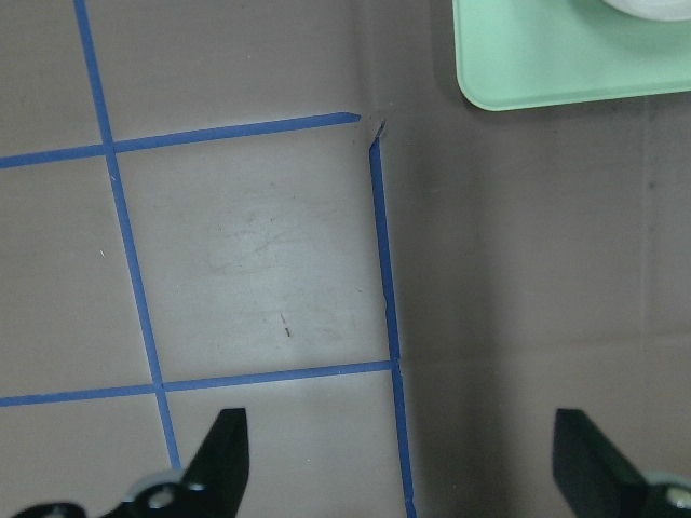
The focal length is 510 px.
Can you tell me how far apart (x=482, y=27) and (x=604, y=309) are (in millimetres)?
282

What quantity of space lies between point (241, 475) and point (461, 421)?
1.390 feet

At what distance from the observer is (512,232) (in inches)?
18.33

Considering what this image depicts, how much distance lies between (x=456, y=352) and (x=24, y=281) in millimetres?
424

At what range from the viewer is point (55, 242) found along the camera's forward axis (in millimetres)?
476

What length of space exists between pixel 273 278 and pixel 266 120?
0.145 metres

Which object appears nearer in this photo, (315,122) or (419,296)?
(315,122)

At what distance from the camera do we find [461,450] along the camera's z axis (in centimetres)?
51.6

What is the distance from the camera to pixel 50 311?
492 mm

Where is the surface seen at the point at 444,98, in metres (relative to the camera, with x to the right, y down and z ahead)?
(0.078, -0.140, 0.440)

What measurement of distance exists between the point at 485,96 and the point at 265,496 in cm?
45.5

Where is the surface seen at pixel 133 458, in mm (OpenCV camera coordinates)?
(-232, 209, 528)

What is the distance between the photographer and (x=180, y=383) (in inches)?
19.95

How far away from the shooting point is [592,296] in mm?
478

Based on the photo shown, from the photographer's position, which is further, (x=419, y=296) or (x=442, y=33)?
(x=419, y=296)

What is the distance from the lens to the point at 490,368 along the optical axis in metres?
0.496

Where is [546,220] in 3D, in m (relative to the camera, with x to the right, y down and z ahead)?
(0.176, -0.035, 0.462)

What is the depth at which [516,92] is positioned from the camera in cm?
43.8

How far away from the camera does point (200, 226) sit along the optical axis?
469mm

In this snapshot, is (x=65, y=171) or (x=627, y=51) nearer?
(x=627, y=51)

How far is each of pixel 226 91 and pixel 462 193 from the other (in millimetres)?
228
